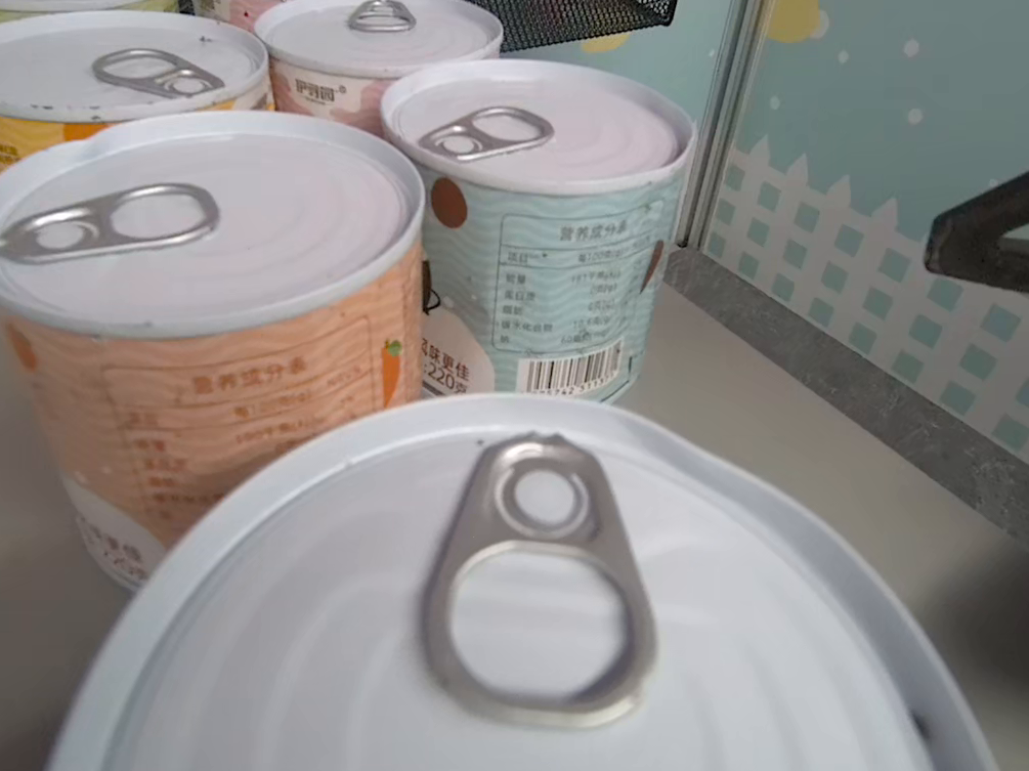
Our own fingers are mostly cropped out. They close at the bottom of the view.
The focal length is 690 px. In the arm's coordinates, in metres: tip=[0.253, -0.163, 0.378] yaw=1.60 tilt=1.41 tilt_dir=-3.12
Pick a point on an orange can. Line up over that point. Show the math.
Orange can: pixel (194, 257)
Where the gripper would land: (498, 737)
Offset right in the picture ≈ -0.052 m
Offset up in the picture ≈ 0.051 m
Picture right, in the arm's axes = (cos(yaw), sin(yaw)) = (cos(1.60), sin(1.60)) = (-0.029, 1.000)
Picture up, in the arm's axes = (-sin(yaw), cos(yaw)) = (-1.000, -0.029)
Move = offset right · picture right + offset up · picture up = -0.052 · (-0.029, 1.000) + 0.051 · (-1.000, -0.029) = (-0.049, -0.053) m
Goal = tip + move = (0.253, -0.163) + (-0.049, -0.053) = (0.204, -0.216) m
Length of the move = √((-0.049)² + (-0.053)²) = 0.072 m
Already lined up (within 0.02 m)? 0.072 ≥ 0.02, so no
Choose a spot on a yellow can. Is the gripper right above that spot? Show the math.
Yellow can: pixel (50, 78)
Where the gripper would land: (498, 737)
Offset right in the picture ≈ -0.109 m
Offset up in the picture ≈ 0.119 m
Picture right, in the arm's axes = (cos(yaw), sin(yaw)) = (cos(1.60), sin(1.60)) = (-0.029, 1.000)
Picture up, in the arm's axes = (-sin(yaw), cos(yaw)) = (-1.000, -0.029)
Move = offset right · picture right + offset up · picture up = -0.109 · (-0.029, 1.000) + 0.119 · (-1.000, -0.029) = (-0.116, -0.112) m
Goal = tip + move = (0.253, -0.163) + (-0.116, -0.112) = (0.137, -0.275) m
Length of the move = √((-0.116)² + (-0.112)²) = 0.161 m
Lined up (within 0.02 m)? 0.161 ≥ 0.02, so no
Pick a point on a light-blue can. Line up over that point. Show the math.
Light-blue can: pixel (548, 151)
Where the gripper would land: (498, 737)
Offset right in the picture ≈ 0.009 m
Offset up in the picture ≈ 0.103 m
Picture right, in the arm's axes = (cos(yaw), sin(yaw)) = (cos(1.60), sin(1.60)) = (-0.029, 1.000)
Picture up, in the arm's axes = (-sin(yaw), cos(yaw)) = (-1.000, -0.029)
Move = offset right · picture right + offset up · picture up = 0.009 · (-0.029, 1.000) + 0.103 · (-1.000, -0.029) = (-0.103, 0.006) m
Goal = tip + move = (0.253, -0.163) + (-0.103, 0.006) = (0.150, -0.157) m
Length of the move = √((-0.103)² + 0.006²) = 0.103 m
Already lined up (within 0.02 m)? 0.103 ≥ 0.02, so no
